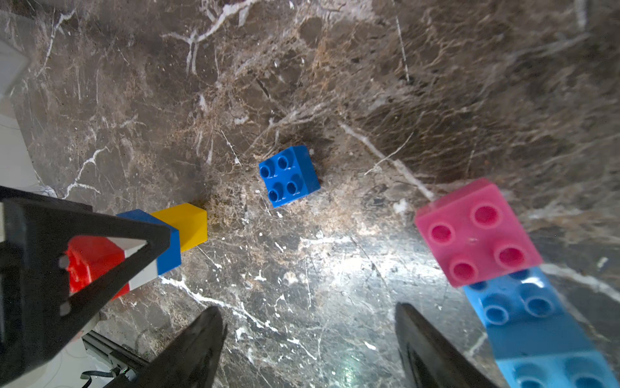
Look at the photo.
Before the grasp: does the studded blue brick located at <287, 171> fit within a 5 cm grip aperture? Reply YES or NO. YES.
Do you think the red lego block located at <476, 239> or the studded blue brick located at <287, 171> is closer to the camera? red lego block
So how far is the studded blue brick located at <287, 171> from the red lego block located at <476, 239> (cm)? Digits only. 10.4
